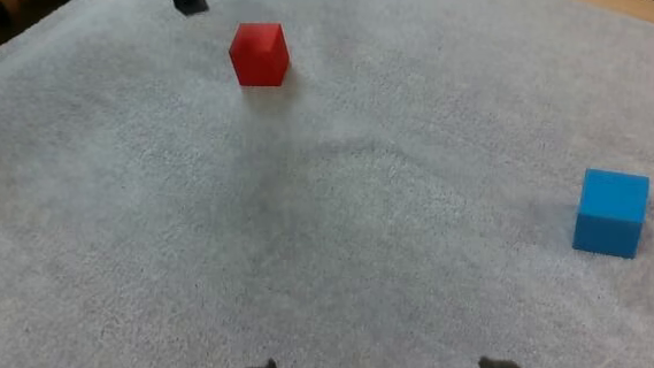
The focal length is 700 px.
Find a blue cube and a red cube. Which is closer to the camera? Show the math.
Blue cube: at (612, 212), depth ≈ 44.4 cm
Red cube: at (260, 53), depth ≈ 60.0 cm
Comparison: 44.4 < 60.0
Closer to the camera: blue cube
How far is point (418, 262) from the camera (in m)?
0.490
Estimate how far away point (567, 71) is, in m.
0.584
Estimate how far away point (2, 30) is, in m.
2.314
